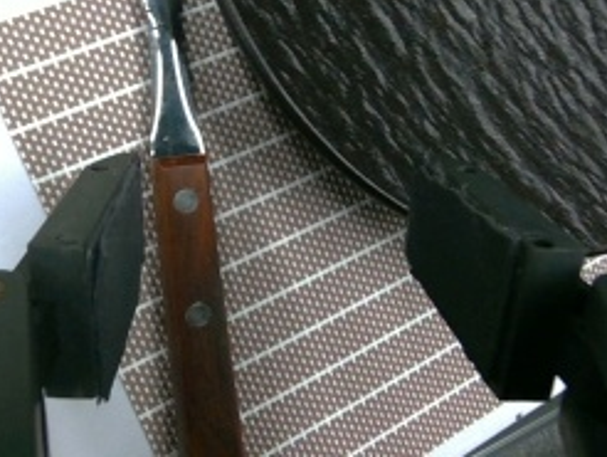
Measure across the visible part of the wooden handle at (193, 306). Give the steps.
Physical size ~ 1.3 cm
Opposite edges: (166, 310), (223, 303)
Apparent size = sqrt((223 - 166)**2 + (310 - 303)**2) = 57 px
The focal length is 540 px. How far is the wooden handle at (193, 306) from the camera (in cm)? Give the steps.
Distance from the camera = focal length * physical size / apparent size = 540 * 1.3 / 57 = 12.3 cm
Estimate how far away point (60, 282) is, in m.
0.07
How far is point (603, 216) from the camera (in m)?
0.14
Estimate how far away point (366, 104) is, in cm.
12.6
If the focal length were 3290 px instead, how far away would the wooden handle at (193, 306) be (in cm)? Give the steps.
Distance from the camera = focal length * physical size / apparent size = 3290 * 1.3 / 57 = 75.0 cm
